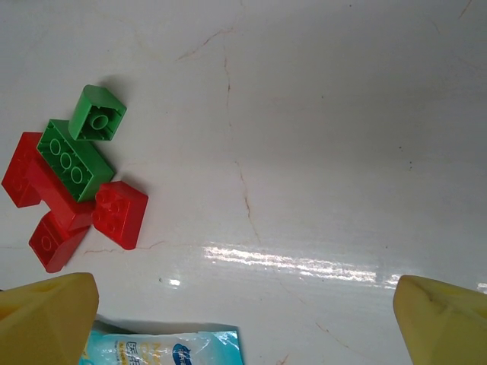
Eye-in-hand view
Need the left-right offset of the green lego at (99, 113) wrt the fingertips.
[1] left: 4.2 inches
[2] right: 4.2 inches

1

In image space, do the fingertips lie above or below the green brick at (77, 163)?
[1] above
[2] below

2

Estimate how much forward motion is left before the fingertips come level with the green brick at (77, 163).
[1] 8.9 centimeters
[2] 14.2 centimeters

2

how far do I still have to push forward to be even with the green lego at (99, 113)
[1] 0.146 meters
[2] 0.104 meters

1

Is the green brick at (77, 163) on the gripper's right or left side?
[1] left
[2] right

1

